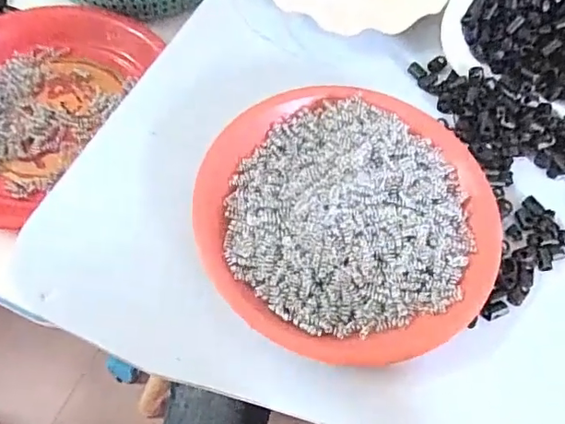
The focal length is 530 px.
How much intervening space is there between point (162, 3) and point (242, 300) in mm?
322

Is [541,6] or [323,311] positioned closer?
[323,311]

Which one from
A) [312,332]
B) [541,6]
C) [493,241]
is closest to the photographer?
[312,332]

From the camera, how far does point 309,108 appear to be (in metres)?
0.386

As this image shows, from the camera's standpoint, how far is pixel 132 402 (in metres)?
0.971

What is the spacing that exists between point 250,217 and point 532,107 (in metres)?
0.233

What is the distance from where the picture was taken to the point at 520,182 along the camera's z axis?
39.7 centimetres

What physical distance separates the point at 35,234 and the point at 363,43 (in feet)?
0.956

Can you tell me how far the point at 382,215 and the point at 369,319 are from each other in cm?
6.9

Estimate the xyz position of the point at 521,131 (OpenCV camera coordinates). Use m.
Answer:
(0.180, -0.061, 0.402)

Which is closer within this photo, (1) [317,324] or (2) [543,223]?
(1) [317,324]

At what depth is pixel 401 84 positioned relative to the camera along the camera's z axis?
1.422 ft

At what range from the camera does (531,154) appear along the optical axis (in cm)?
40.3

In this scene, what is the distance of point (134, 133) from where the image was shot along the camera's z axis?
38.3cm

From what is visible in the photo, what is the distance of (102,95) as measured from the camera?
48.0 cm

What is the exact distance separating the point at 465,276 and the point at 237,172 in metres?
0.164

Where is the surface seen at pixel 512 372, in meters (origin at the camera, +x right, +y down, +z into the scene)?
(0.144, 0.101, 0.335)

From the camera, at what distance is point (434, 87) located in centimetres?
42.6

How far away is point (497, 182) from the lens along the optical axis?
0.391 m

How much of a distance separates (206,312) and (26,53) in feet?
1.045

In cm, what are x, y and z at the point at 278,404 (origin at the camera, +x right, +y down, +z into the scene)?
(-0.2, 11.6, 32.2)

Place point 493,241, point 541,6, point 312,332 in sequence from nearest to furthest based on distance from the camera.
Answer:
point 312,332, point 493,241, point 541,6
